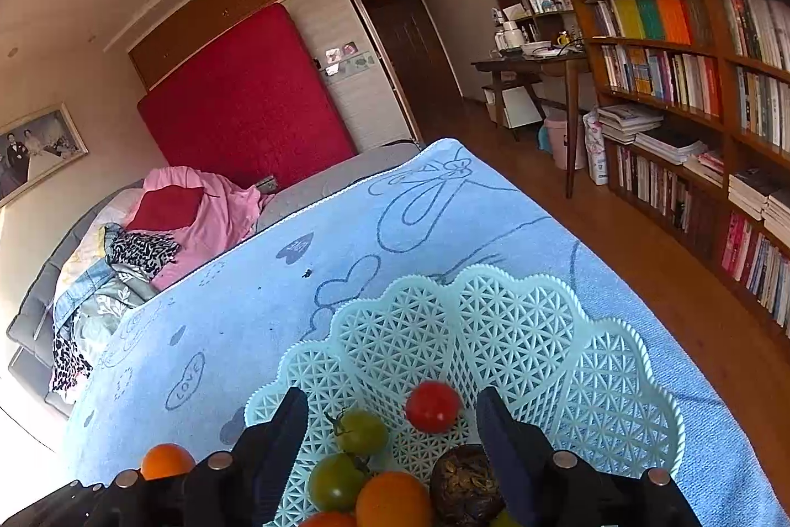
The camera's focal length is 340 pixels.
### Does a 60 mm opening suffice to grasp the red tomato near (434, 404) across its width? Answer yes or no.
yes

### What distance separates the red tomato near (434, 404) from the pale blue lattice basket near (575, 376)? A rough figure will do.
71 mm

### Pick the farther one: the red tomato near (434, 404) or the pale blue lattice basket.
the red tomato

